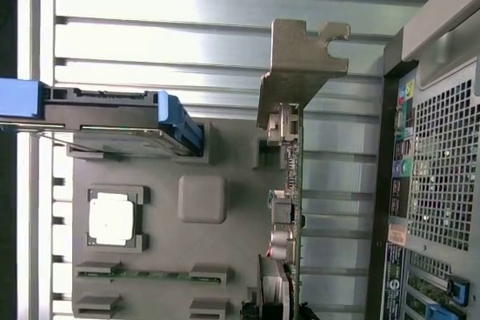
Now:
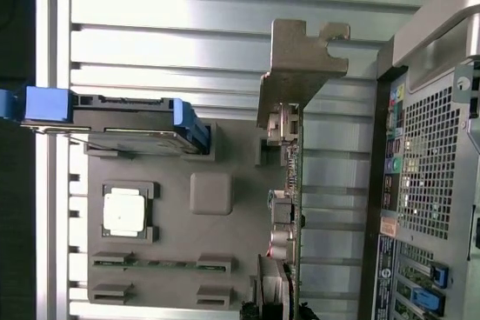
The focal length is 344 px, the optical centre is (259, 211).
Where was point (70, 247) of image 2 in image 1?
[53, 256]
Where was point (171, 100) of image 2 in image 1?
[156, 93]
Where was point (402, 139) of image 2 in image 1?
[412, 140]
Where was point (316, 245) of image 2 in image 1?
[319, 254]
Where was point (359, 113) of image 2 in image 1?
[364, 112]
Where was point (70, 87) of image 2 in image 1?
[52, 83]
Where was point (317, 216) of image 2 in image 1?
[319, 223]
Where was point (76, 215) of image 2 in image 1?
[61, 222]
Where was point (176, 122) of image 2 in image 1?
[161, 118]
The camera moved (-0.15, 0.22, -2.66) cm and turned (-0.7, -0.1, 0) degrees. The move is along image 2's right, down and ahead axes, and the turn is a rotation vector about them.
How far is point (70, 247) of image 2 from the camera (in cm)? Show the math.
In image 1: (53, 256)
Lens distortion: small
Without the rotation = (53, 256) rotated by (0.7, 0.1, 0) degrees = (54, 252)
Disparity in x = 54 - 70 = -16 px
Pixels from centre = 54 - 259 = -205 px
Depth = (focal length * move right - pixels from centre * move ahead) / disparity = (344 * (-0.15) - (-205) * (-2.66)) / (-16) = (-51.6 - 545.3) / (-16) = -596.9 / (-16) = 37.3 cm
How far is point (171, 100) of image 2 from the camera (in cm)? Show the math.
In image 1: (156, 93)
Lens distortion: small
Without the rotation = (156, 93) rotated by (0.7, 0.1, 0) degrees = (156, 88)
Disparity in x = 156 - 171 = -15 px
Pixels from centre = 156 - 259 = -103 px
Depth = (focal length * move right - pixels from centre * move ahead) / disparity = (344 * (-0.15) - (-103) * (-2.66)) / (-15) = (-51.6 - 273.98) / (-15) = -325.58 / (-15) = 21.7 cm
